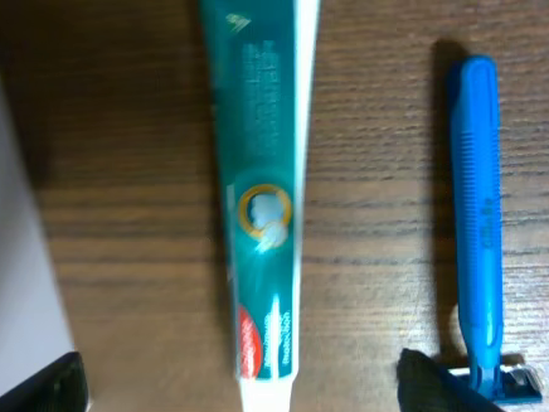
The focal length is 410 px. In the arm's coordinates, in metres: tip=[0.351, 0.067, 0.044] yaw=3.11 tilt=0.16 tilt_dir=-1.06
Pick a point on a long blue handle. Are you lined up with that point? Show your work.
Long blue handle: at (471, 90)
Where the gripper would land: (241, 305)
Offset right in the picture ~ 0.062 m
Offset up in the picture ~ 0.065 m
Picture right, in the arm's axes = (cos(yaw), sin(yaw)) = (cos(3.11), sin(3.11)) = (-1.000, 0.032)
Picture up, in the arm's axes = (-sin(yaw), cos(yaw)) = (-0.032, -1.000)
Move = offset right * picture right + offset up * picture up = 0.062 * (-1.000, 0.032) + 0.065 * (-0.032, -1.000) = (-0.064, -0.063) m
Target = tip + move = (0.351, 0.067) + (-0.064, -0.063) = (0.287, 0.004) m
Length of the move = sqrt((-0.064)**2 + (-0.063)**2) = 0.090 m
Lined up (within 0.02 m)? 0.090 >= 0.02, so no
